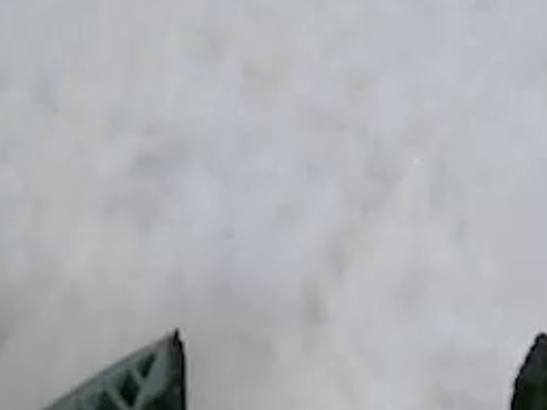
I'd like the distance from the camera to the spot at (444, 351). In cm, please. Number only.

17.6

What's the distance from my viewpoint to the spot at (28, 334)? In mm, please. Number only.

181

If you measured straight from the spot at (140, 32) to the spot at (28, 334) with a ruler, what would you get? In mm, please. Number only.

67

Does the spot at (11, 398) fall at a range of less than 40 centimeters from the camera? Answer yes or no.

yes

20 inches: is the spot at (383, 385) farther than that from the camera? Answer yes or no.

no

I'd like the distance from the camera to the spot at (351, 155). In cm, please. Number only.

18.9

